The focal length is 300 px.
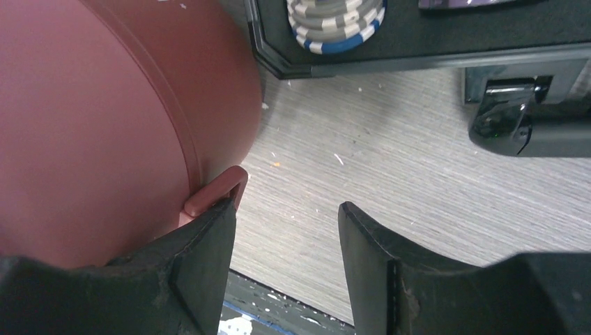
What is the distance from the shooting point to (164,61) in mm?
109

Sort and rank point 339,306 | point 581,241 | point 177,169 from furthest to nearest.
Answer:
1. point 339,306
2. point 581,241
3. point 177,169

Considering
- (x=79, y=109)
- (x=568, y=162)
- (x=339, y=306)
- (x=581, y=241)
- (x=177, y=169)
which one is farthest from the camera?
(x=339, y=306)

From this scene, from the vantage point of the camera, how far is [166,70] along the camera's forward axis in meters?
0.108

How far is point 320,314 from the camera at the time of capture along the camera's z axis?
0.314 m

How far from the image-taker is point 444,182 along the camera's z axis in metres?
0.196

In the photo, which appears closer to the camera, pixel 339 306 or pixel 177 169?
pixel 177 169

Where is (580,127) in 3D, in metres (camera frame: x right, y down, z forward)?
(0.133, -0.020, 0.137)

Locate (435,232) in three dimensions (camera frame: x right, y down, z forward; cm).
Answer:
(10.5, 4.4, 21.8)

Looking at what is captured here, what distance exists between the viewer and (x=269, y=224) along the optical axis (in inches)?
10.54

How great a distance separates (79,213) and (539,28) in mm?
161

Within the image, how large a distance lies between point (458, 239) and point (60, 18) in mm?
247

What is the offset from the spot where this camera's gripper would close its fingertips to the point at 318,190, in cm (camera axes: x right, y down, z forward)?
(2.4, -0.3, 8.2)

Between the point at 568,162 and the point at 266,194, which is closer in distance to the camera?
the point at 568,162

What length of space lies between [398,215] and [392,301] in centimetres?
15.9

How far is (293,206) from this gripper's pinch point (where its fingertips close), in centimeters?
9.9

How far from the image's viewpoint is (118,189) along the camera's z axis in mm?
98

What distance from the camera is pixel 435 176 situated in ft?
0.642

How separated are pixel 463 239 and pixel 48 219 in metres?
0.234

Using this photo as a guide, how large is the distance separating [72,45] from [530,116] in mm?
191

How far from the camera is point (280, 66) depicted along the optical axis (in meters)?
0.136

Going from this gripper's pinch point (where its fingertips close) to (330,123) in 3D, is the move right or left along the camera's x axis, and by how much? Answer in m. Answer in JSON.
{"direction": "right", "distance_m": 0.029}

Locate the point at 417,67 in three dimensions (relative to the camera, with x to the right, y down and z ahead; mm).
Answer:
(50, -41, 119)

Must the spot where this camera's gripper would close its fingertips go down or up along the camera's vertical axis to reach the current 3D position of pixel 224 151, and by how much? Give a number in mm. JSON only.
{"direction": "up", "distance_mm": 27}

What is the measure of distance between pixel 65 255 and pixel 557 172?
0.237 meters

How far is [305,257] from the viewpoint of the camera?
0.903ft
